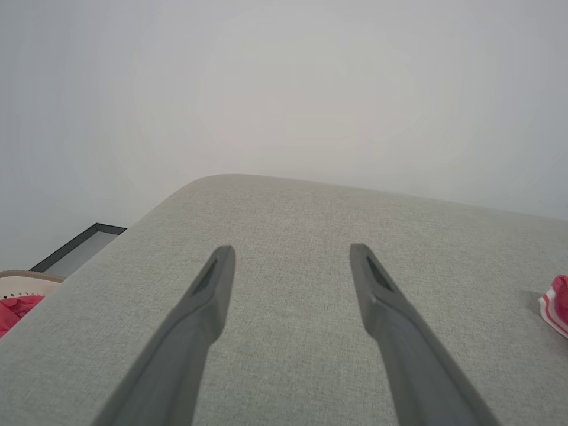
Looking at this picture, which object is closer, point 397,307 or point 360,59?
point 397,307

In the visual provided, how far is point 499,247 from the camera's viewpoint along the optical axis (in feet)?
1.081

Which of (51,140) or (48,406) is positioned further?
(51,140)

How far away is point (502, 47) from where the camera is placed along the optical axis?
488mm

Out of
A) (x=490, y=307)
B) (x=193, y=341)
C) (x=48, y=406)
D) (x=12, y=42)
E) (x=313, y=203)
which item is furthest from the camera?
(x=12, y=42)

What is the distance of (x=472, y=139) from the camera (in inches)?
22.97

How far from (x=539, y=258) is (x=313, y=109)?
48.2 cm

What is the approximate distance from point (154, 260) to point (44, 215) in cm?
84.4

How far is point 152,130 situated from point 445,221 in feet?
2.338

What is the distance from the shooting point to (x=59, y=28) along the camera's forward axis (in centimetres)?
65.8

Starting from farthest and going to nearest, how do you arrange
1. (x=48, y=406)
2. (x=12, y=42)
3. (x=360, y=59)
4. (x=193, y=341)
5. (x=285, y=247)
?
(x=12, y=42) → (x=360, y=59) → (x=285, y=247) → (x=48, y=406) → (x=193, y=341)

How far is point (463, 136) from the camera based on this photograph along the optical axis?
0.585 m

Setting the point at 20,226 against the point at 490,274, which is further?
the point at 20,226

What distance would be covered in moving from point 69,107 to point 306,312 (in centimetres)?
88.1

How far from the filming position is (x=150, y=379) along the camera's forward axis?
6.2cm

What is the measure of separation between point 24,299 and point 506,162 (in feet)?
3.333

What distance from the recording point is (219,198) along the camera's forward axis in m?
0.444

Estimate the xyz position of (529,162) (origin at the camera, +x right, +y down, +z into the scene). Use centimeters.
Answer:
(51.8, -10.7, 57.8)

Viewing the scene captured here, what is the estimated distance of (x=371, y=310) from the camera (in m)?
0.082

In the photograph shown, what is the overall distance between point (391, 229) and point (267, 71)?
44.4 cm

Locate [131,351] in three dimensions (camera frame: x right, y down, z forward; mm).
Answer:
(-118, 107, 231)

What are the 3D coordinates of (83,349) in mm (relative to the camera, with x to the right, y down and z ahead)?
(-158, 109, 235)

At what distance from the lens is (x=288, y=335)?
239mm
